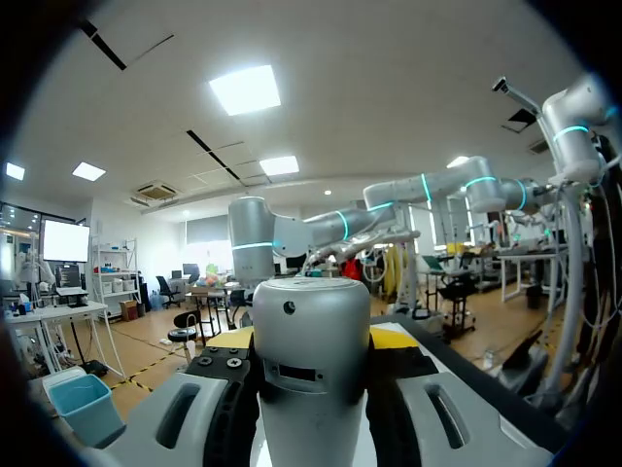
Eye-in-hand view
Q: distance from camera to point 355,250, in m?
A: 1.713 m
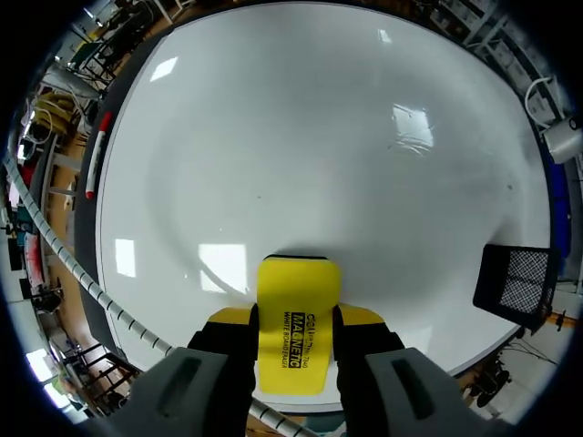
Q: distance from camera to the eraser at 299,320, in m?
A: 0.098 m
